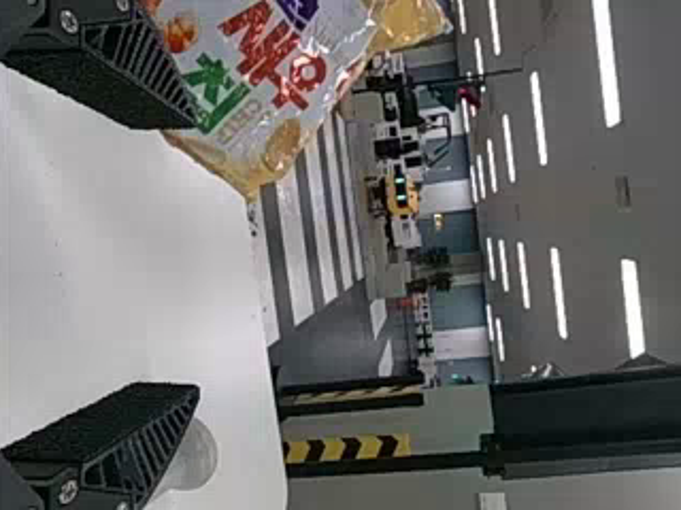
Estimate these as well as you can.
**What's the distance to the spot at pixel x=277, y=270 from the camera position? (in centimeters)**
306.6 cm

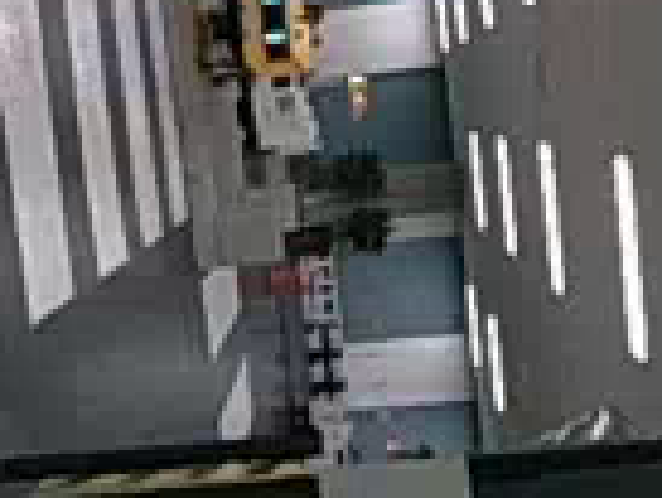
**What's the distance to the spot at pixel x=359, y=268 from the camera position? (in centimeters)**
1310.1 cm

